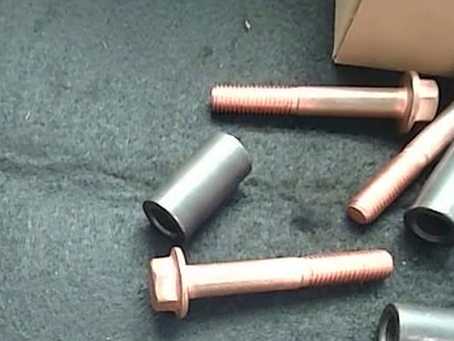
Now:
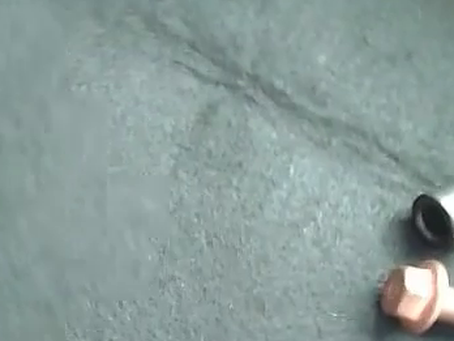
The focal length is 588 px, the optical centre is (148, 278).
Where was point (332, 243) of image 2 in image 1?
[84, 275]
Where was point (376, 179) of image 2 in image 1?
[109, 202]
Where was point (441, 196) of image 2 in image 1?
[154, 198]
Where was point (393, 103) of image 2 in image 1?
[104, 131]
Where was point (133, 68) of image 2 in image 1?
out of view
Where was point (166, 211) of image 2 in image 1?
out of view
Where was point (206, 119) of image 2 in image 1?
out of view
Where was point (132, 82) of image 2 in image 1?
out of view
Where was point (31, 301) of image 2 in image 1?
out of view
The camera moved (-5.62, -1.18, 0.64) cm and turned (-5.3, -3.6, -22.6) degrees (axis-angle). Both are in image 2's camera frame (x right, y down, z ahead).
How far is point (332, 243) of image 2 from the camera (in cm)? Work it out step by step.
Same point in image 1: (84, 275)
Lens distortion: small
Corrected for the turn = (84, 275) rotated by (5.3, 3.6, 22.6) degrees = (137, 205)
Parallax in x = 137 - 332 = -195 px
Pixels from centre = 137 - 148 = -11 px
Depth = (focal length * move right - pixels from centre * move ahead) / parallax = (588 * (-5.62) - (-11) * 0.64) / (-195) = (-3304.56 - (-7.04)) / (-195) = -3297.52 / (-195) = 16.9 cm
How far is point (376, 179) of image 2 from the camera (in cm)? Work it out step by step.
Same point in image 1: (109, 202)
Lens distortion: small
Corrected for the turn = (109, 202) rotated by (5.3, 3.6, 22.6) degrees = (188, 145)
Parallax in x = 188 - 376 = -188 px
Pixels from centre = 188 - 148 = 40 px
Depth = (focal length * move right - pixels from centre * move ahead) / parallax = (588 * (-5.62) - 40 * 0.64) / (-188) = (-3304.56 - 25.6) / (-188) = -3330.16 / (-188) = 17.7 cm
